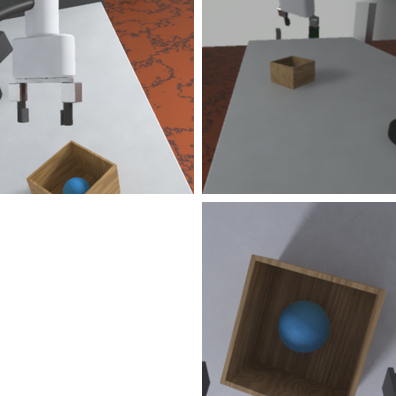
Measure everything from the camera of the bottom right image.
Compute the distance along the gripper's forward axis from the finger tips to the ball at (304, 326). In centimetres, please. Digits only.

9.1

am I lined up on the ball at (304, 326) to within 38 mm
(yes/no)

no

